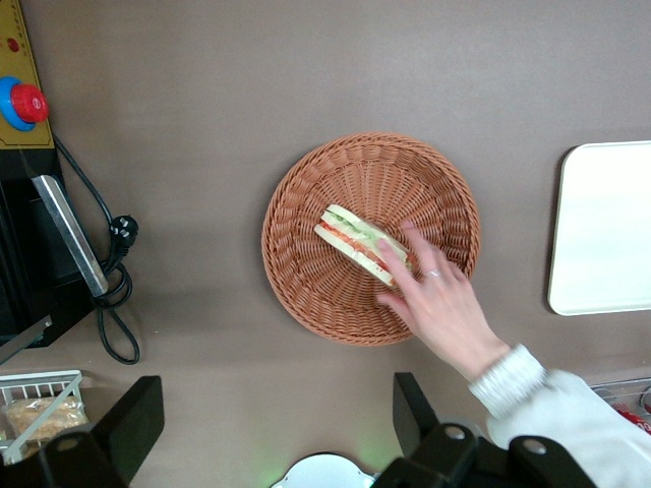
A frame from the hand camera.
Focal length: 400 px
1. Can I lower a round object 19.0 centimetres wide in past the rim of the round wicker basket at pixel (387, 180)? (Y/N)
Y
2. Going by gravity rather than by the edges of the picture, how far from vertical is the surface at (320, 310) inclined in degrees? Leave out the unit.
31
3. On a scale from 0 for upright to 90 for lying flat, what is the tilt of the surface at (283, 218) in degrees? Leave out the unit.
30
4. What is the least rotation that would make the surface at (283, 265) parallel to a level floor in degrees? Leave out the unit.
60
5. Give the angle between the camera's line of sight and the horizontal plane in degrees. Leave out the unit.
75
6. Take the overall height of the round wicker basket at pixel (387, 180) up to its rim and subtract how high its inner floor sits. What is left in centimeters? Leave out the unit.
4.3
